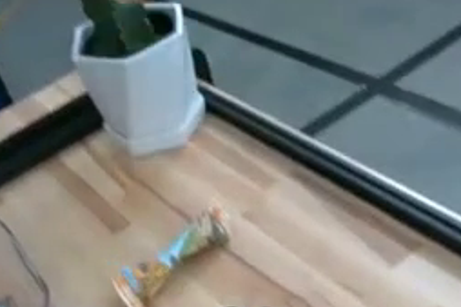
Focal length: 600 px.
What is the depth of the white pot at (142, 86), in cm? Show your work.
Physical size ≈ 12.3 cm
Edges: (90, 93), (192, 68)
Size in pixels = √((192 − 90)² + (93 − 68)²) = 105 px
Distance = focal length × physical size / size in pixels = 600 × 12.3 / 105 = 70.3 cm
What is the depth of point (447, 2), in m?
2.514
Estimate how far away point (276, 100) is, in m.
2.273
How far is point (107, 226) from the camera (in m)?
0.660
